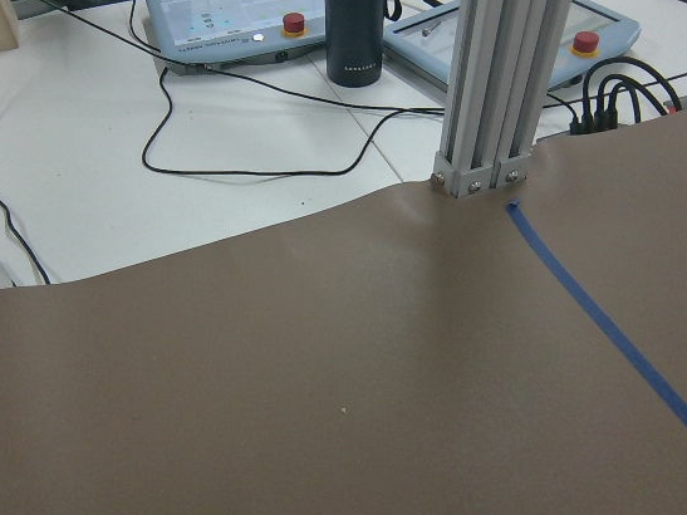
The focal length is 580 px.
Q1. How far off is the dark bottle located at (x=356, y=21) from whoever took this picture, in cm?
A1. Approx. 68 centimetres

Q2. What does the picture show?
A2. A brown-covered work surface with a strip of blue tape and a metal post, in front of a white table holding black cables, a dark bottle and two devices with red buttons.

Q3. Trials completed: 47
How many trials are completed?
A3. 47 trials are completed.

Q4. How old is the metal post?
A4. I can't tell its age from the photo.

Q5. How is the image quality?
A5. Evenly lit, slightly soft and grainy.

